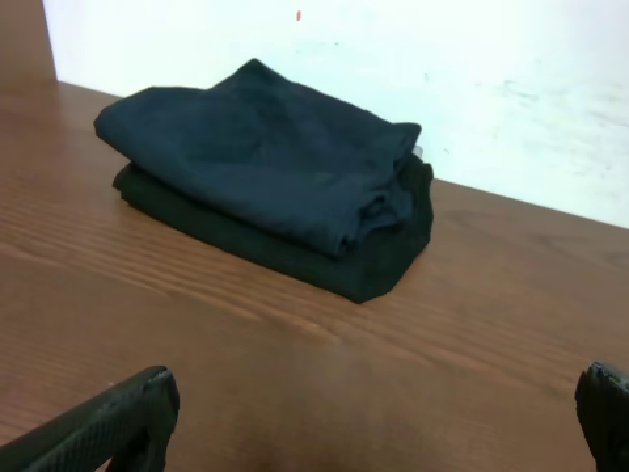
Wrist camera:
range to the cloth near <264, 148> from gripper tips ... 0.37 m
